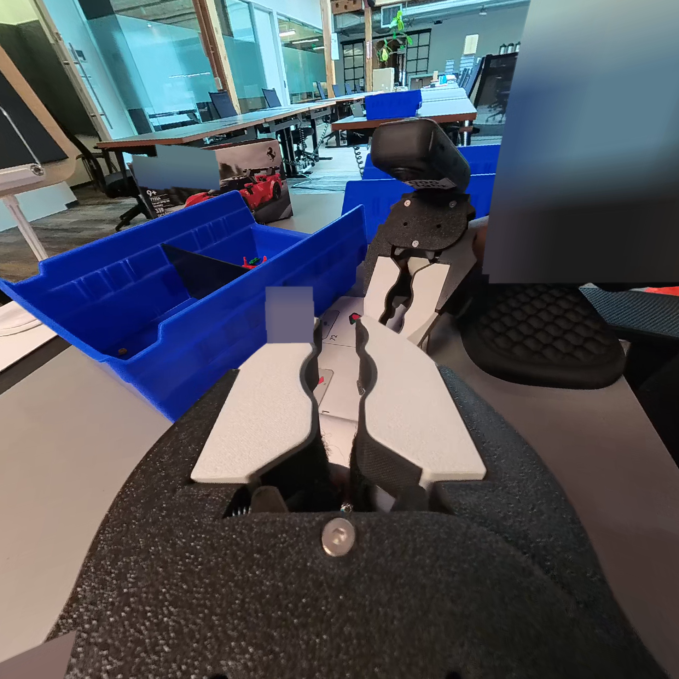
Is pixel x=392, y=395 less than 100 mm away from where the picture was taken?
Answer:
Yep.
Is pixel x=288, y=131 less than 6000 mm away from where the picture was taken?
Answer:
Yep.
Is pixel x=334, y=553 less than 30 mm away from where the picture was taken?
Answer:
Nope.
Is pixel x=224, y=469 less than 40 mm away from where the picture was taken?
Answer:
Nope.
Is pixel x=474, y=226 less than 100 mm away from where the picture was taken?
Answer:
Nope.
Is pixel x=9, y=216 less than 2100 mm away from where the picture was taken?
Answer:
Nope.
